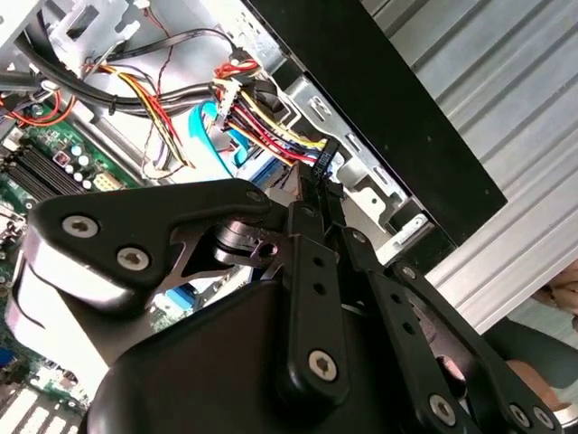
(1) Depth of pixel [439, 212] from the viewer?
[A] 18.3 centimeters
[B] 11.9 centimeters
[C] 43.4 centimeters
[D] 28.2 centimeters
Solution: [A] 18.3 centimeters
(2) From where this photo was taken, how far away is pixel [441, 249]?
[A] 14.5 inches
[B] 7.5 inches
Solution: [B] 7.5 inches
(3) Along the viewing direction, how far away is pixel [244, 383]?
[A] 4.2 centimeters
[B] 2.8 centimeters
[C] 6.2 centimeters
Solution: [C] 6.2 centimeters
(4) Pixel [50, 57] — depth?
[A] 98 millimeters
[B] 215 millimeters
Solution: [B] 215 millimeters
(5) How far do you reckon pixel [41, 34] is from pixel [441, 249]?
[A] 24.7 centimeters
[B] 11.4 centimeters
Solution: [A] 24.7 centimeters
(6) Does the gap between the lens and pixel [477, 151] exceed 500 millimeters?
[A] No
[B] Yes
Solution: [A] No
